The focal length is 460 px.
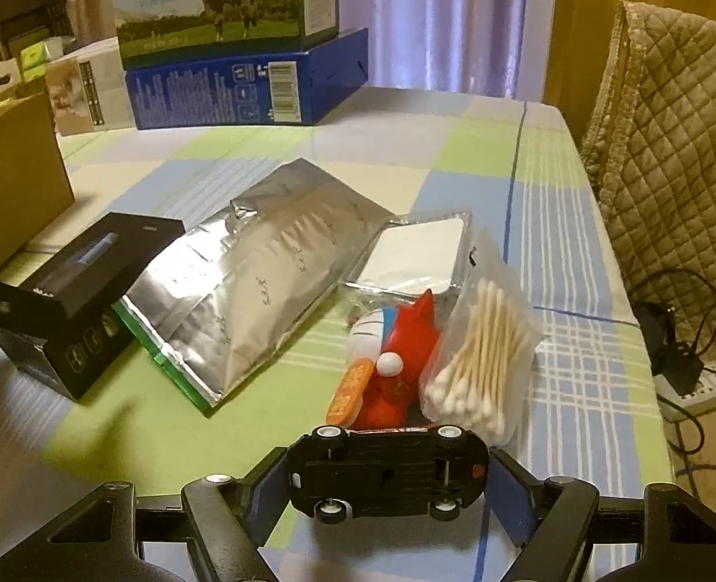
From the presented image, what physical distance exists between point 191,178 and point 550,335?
358mm

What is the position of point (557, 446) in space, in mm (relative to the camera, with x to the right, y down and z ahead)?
(92, 70, 191)

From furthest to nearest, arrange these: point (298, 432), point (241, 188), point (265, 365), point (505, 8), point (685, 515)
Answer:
1. point (505, 8)
2. point (241, 188)
3. point (265, 365)
4. point (298, 432)
5. point (685, 515)

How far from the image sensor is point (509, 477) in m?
0.10

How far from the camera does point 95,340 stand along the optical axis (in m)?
0.23

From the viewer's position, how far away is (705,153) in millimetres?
481

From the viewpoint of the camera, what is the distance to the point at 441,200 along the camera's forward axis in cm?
36.8

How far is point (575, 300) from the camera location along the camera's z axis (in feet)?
0.88

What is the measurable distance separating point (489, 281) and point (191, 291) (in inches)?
5.93

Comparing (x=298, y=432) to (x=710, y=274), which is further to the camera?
(x=710, y=274)

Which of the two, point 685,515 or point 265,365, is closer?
point 685,515

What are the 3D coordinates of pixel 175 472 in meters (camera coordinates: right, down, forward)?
(-0.085, 0.080, 0.189)

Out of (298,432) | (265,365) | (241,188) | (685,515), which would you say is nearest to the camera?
(685,515)

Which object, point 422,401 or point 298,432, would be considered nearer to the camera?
point 422,401

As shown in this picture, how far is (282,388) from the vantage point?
0.23 meters

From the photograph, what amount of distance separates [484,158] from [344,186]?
19.1 centimetres

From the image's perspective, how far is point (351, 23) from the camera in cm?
135.1

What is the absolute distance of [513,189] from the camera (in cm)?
38.3

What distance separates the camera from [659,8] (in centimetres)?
41.9

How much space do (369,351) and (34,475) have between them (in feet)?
0.61

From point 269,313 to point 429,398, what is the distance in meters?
0.11

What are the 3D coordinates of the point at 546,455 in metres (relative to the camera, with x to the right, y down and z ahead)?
(0.085, 0.073, 0.187)

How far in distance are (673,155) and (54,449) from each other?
704 mm
